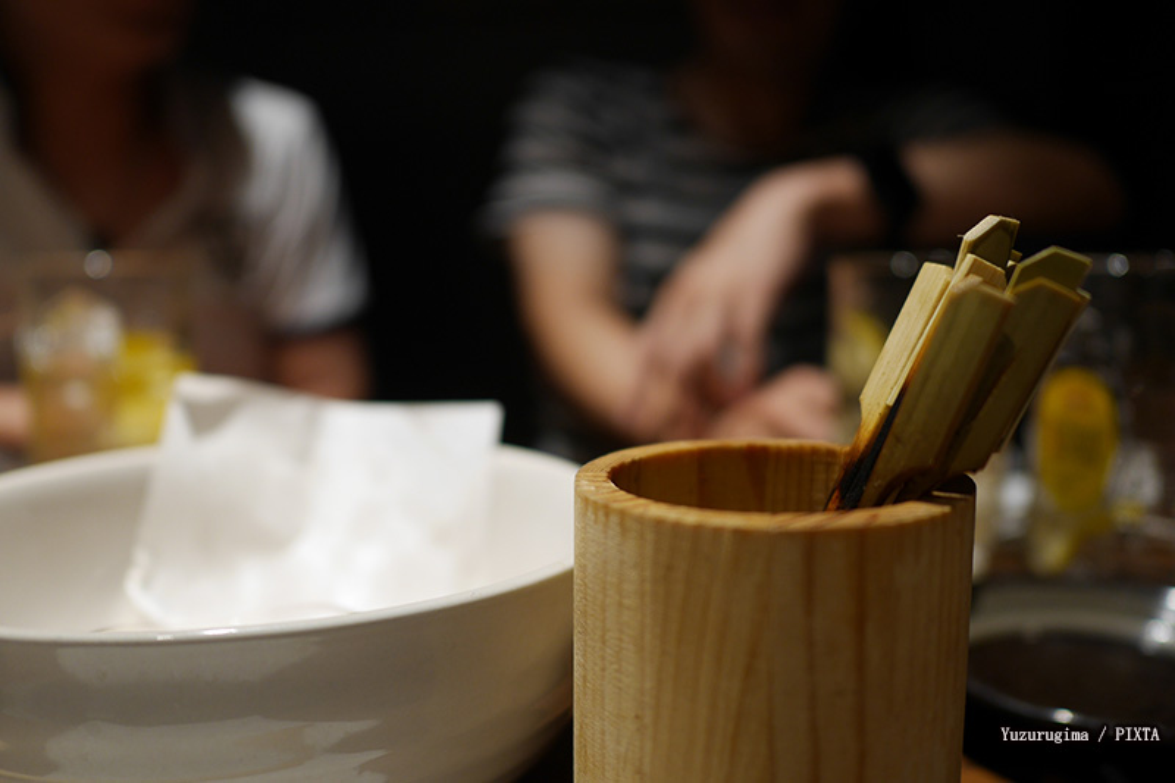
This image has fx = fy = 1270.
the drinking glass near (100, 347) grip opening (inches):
3
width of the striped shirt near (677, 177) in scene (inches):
17
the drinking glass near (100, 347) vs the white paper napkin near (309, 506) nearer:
white paper napkin
